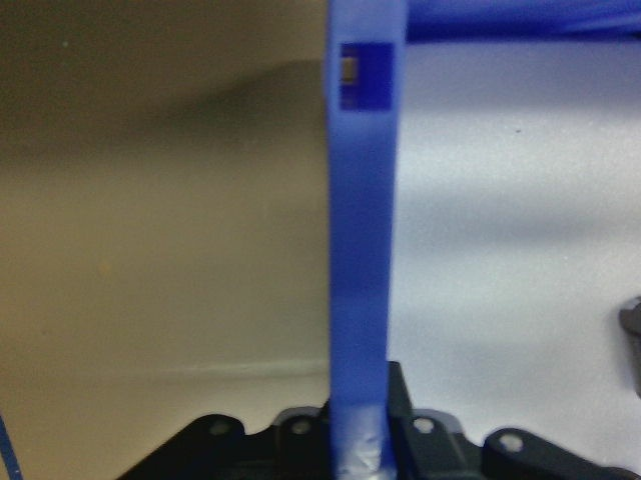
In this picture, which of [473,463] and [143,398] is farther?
[143,398]

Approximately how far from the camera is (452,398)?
27.5cm

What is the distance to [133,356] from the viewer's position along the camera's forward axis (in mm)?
267

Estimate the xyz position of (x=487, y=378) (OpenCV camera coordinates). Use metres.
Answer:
(0.095, 0.081, 0.272)

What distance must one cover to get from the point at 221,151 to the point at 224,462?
6.40 inches

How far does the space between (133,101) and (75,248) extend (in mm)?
85

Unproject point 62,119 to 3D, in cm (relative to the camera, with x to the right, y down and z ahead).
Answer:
(-12.6, -5.8, 22.3)

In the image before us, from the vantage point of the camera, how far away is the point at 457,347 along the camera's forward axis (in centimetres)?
26.5

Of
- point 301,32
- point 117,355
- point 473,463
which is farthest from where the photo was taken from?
point 117,355

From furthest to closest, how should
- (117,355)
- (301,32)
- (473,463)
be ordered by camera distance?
(117,355), (301,32), (473,463)

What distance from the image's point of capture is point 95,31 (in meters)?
0.210

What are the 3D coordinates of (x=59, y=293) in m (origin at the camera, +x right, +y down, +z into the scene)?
(-0.145, 0.029, 0.254)

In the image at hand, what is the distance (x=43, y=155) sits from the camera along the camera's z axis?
229 mm

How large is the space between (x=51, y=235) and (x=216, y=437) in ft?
0.617

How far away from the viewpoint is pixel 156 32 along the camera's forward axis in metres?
0.210

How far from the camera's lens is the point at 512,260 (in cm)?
24.9

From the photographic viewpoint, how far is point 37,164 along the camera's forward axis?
0.230 m

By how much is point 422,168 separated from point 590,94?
8.4 centimetres

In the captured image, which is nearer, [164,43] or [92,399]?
[164,43]

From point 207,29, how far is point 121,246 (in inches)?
4.65

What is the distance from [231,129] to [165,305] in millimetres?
105

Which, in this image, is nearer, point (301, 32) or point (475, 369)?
point (301, 32)

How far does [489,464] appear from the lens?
10.3 cm
